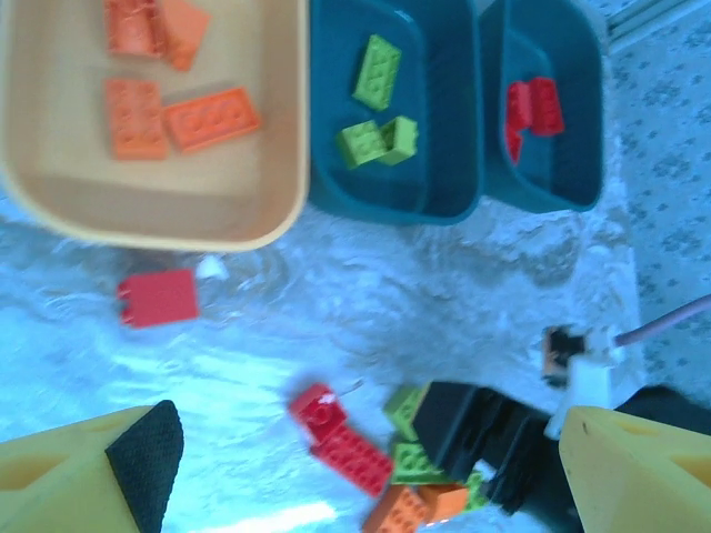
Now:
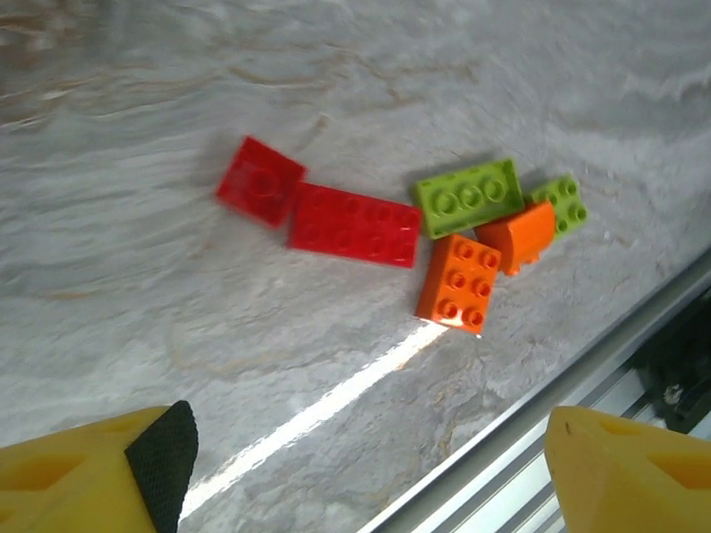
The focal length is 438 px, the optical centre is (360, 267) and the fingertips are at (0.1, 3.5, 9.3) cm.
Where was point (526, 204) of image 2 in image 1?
[452, 483]
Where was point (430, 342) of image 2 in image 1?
out of view
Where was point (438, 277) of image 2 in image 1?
[386, 510]
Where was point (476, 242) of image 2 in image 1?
[416, 496]
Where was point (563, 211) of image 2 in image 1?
[472, 496]
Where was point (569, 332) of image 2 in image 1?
out of view
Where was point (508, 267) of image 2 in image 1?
[429, 520]
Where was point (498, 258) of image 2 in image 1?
[425, 513]
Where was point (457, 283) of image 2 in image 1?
[397, 520]
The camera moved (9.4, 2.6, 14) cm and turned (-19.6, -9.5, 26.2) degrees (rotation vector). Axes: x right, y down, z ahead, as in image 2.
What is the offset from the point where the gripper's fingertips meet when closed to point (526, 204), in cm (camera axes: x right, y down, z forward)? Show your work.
Same point in image 1: (452, 483)
Lens distortion: too large to triangulate
Depth by eye ≈ 25.2 cm
Right of the camera = (x - centre x) * depth / focal length = (526 - 360) * 25.2 / 438 = 9.6 cm
Down from the camera = (y - centre y) * depth / focal length = (204 - 267) * 25.2 / 438 = -3.6 cm
Offset = (right, down, depth) - fingertips = (9.6, -3.6, 25.2) - (0.1, 3.5, 9.3) = (9.5, -7.1, 15.9) cm
Between the fingers? no
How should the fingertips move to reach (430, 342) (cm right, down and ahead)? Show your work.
Same point in image 1: out of view, so can't triangulate
Depth by eye ≈ 24.7 cm
Right of the camera = (x - centre x) * depth / focal length = (430 - 360) * 24.7 / 438 = 3.9 cm
Down from the camera = (y - centre y) * depth / focal length = (342 - 267) * 24.7 / 438 = 4.2 cm
Offset = (right, down, depth) - fingertips = (3.9, 4.2, 24.7) - (0.1, 3.5, 9.3) = (3.8, 0.7, 15.4) cm
Between the fingers? no
